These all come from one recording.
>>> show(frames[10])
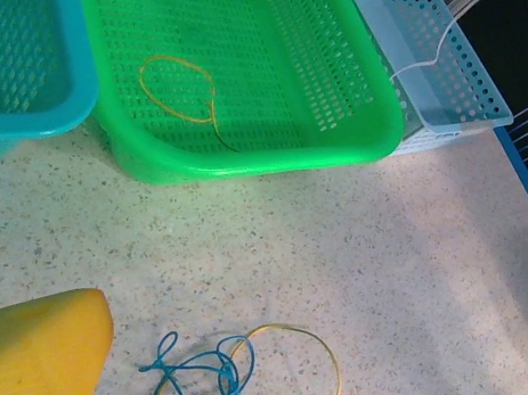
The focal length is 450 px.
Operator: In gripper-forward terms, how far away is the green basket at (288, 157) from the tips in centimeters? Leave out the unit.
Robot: 20.0
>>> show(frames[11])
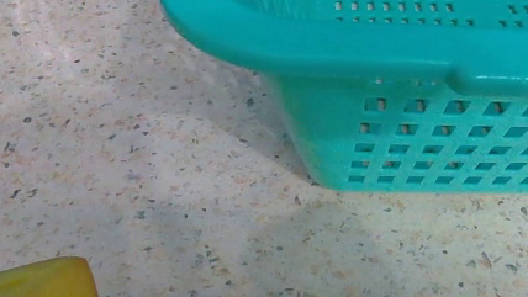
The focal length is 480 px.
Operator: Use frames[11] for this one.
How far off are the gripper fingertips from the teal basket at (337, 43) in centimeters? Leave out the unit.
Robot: 4.7
